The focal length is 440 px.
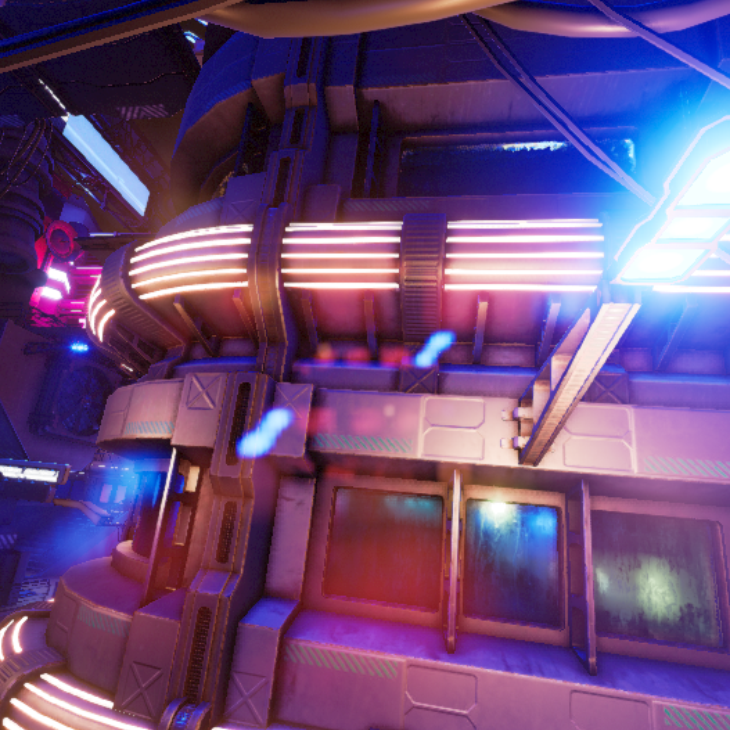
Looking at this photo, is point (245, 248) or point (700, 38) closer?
point (245, 248)

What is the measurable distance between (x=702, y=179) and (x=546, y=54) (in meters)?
5.50

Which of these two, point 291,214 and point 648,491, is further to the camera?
point 291,214

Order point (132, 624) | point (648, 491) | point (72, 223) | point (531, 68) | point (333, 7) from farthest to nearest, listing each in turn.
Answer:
1. point (72, 223)
2. point (531, 68)
3. point (648, 491)
4. point (132, 624)
5. point (333, 7)

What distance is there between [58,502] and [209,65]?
9177mm

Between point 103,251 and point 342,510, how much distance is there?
11.1 metres

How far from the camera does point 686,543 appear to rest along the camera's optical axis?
427 cm

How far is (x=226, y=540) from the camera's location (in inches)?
159

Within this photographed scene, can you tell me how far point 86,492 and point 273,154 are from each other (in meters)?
52.1

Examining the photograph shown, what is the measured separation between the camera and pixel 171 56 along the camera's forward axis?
32.9 ft

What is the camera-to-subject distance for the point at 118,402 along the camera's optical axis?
5.42 metres

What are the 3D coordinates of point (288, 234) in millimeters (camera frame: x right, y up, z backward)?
(-791, 1343, -4659)

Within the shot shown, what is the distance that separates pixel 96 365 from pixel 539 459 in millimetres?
25989

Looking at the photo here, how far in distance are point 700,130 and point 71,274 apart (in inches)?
2614

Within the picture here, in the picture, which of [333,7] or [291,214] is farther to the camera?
[291,214]

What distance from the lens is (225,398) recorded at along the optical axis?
431 cm

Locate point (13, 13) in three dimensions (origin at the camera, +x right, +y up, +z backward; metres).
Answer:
(-7.29, 7.27, -9.47)

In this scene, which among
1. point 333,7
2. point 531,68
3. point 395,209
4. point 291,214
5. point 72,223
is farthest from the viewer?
point 72,223

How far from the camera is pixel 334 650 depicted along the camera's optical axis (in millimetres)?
3783

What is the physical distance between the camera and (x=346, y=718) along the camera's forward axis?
11.8 feet

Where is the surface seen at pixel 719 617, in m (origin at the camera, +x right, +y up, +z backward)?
(3.29, -2.35, -4.04)

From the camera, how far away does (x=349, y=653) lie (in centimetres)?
376

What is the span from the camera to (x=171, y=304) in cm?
532
